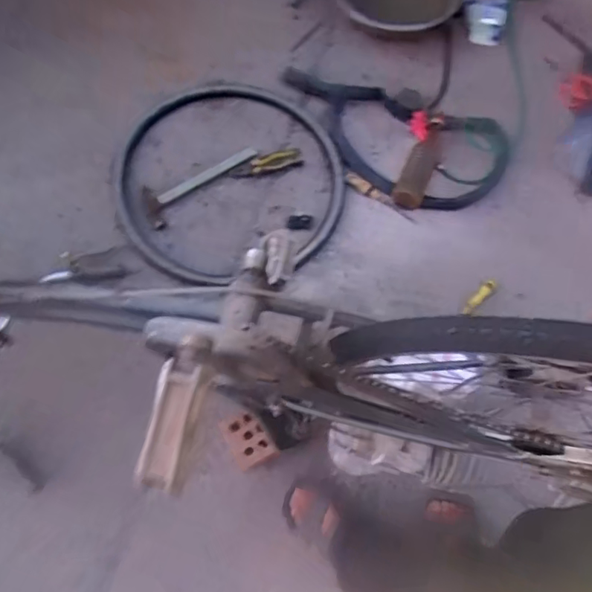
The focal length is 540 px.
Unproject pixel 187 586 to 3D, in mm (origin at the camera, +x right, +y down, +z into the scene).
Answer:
(-223, 599, 1110)

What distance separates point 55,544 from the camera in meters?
1.103

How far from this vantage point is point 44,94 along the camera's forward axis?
155.7 centimetres

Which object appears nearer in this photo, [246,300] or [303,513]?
[246,300]

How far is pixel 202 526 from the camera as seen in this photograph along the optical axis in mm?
1149

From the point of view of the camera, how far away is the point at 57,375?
3.850 ft

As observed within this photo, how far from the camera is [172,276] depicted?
1301 mm

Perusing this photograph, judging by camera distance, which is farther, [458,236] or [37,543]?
[458,236]

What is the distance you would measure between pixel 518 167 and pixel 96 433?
1.284 m

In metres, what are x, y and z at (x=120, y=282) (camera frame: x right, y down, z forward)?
(-0.412, -0.032, 1.268)

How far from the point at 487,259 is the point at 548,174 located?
1.075 feet

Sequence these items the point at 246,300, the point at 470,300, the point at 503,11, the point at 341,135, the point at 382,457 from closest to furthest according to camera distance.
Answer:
the point at 246,300 < the point at 382,457 < the point at 470,300 < the point at 341,135 < the point at 503,11

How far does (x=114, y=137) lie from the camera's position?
4.755 feet

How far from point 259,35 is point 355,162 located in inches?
23.68

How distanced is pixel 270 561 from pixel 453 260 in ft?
2.755

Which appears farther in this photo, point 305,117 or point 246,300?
point 305,117

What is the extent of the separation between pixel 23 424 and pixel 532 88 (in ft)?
5.240

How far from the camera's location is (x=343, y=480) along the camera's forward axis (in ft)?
3.838

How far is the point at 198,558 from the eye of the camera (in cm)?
113.1

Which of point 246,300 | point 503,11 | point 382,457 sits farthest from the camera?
point 503,11

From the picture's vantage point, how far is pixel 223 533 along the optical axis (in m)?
1.150

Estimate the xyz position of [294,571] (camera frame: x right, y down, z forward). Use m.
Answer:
(-0.004, 0.584, 1.141)

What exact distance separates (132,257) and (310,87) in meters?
0.706
